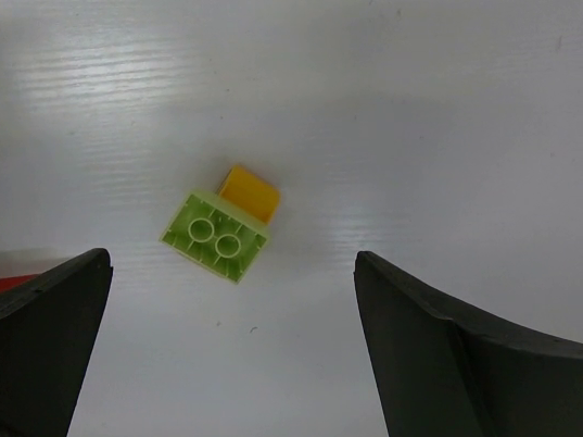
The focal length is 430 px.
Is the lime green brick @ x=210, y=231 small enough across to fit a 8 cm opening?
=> yes
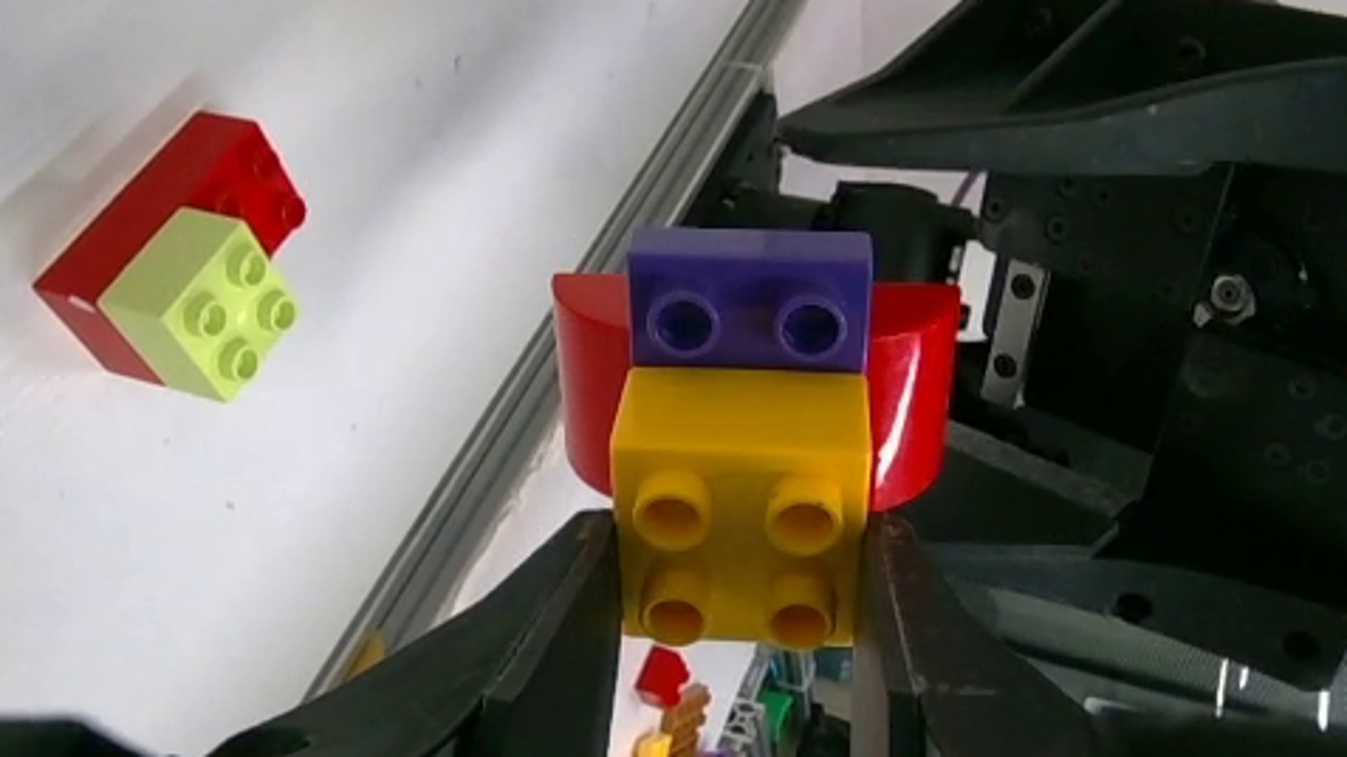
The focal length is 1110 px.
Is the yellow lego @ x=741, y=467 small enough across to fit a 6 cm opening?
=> yes
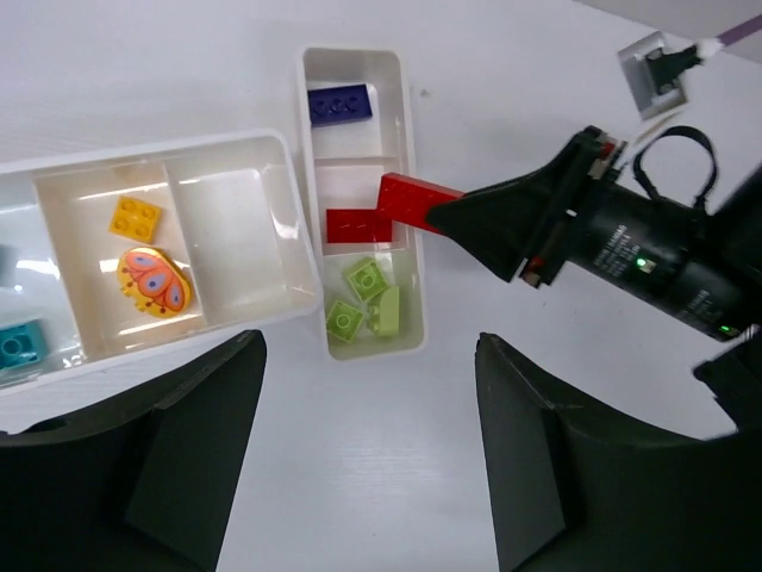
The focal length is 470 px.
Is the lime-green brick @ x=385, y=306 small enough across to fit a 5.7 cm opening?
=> yes
